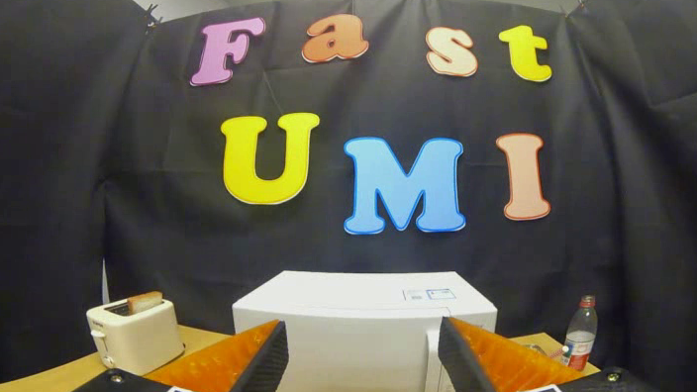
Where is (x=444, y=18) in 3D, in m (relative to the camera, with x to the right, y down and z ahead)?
(0.339, -0.753, 0.988)

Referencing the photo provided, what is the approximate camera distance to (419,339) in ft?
1.333

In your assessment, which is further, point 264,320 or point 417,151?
point 417,151

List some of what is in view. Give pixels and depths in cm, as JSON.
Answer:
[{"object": "closed microwave", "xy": [359, 346], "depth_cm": 41.8}]

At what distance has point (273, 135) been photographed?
954 mm

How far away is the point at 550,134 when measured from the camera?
2.867 ft

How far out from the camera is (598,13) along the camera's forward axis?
2.306ft

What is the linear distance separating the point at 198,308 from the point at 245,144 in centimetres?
59.9

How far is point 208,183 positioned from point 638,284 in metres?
1.310

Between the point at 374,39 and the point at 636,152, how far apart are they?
3.093 ft

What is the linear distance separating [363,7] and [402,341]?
1.216 m

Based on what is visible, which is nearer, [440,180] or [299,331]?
[299,331]

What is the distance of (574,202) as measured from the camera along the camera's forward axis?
2.680 ft

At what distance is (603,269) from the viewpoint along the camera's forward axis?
0.739 m

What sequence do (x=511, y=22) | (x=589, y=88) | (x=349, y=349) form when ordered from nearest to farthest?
(x=349, y=349)
(x=589, y=88)
(x=511, y=22)

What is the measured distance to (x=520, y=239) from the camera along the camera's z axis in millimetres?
841

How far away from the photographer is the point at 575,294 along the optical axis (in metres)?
0.764

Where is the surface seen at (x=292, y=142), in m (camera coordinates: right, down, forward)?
(-0.168, -0.180, 0.945)
